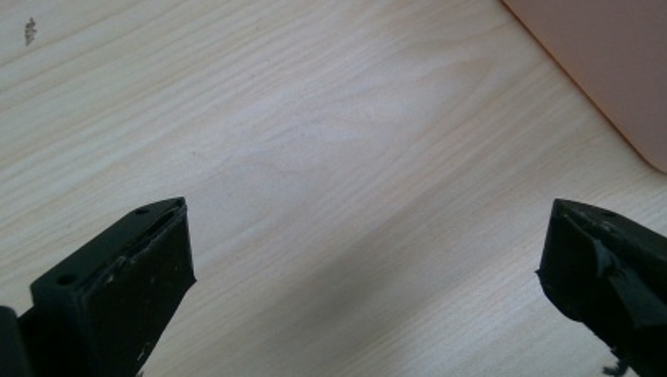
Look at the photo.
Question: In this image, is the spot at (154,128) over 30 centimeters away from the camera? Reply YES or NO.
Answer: NO

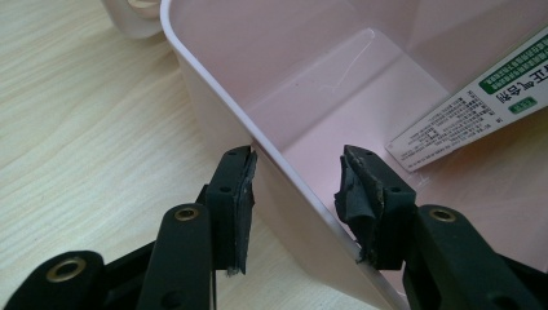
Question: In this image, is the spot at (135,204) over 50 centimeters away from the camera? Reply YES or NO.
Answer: NO

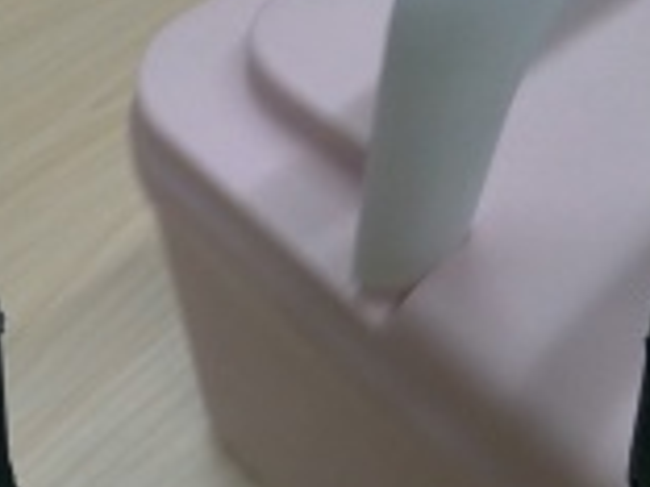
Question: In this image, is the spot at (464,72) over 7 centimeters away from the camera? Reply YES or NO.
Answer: YES

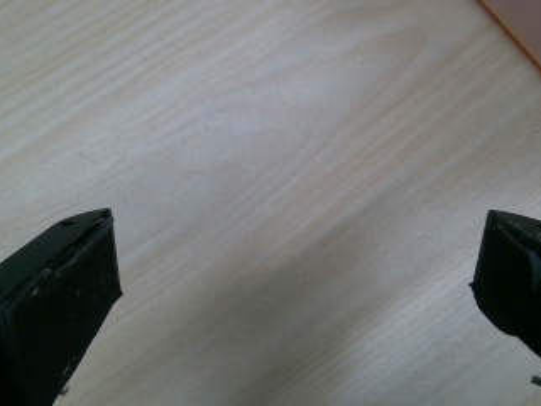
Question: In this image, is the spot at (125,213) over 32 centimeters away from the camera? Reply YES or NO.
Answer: NO

